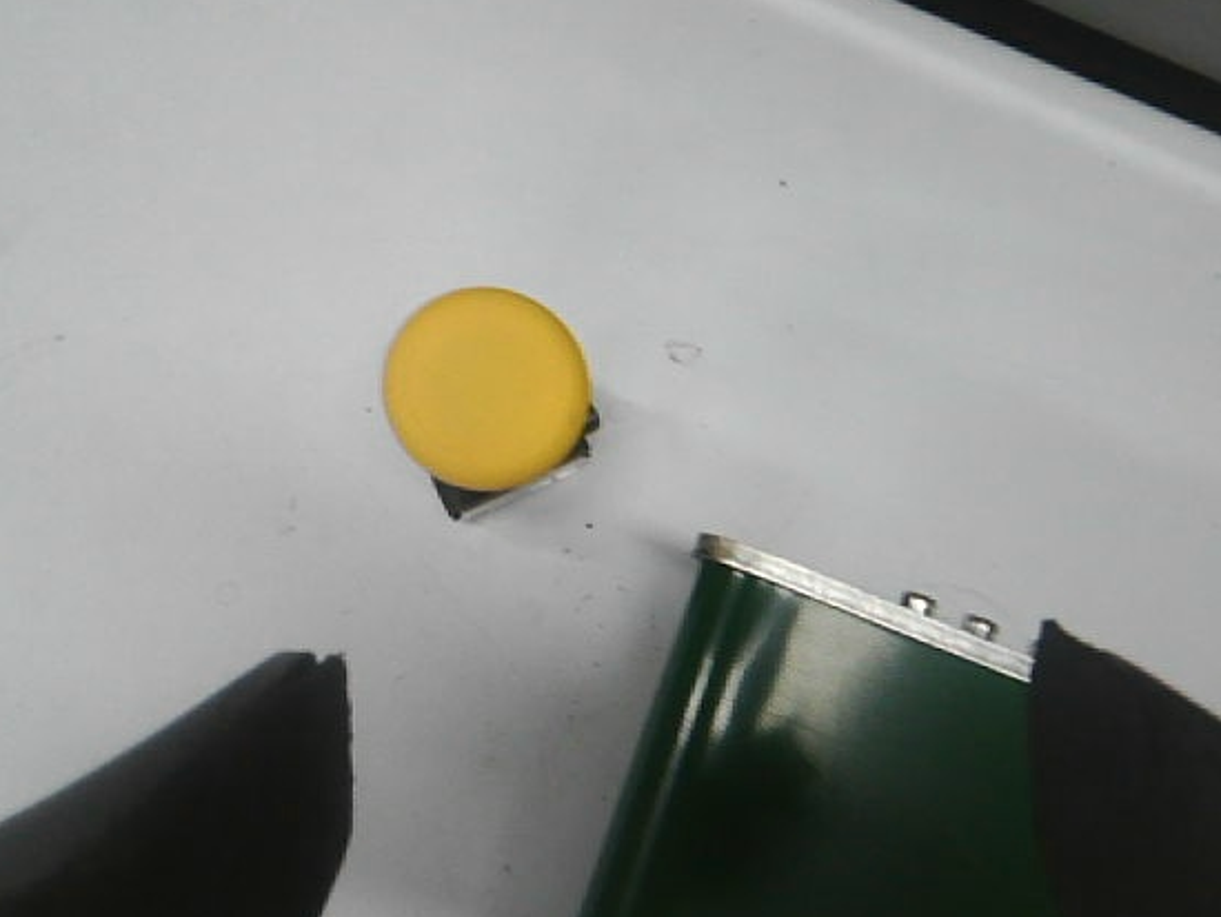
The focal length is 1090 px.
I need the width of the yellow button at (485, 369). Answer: 3.8 centimetres.
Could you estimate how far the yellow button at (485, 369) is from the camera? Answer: 20.4 centimetres.
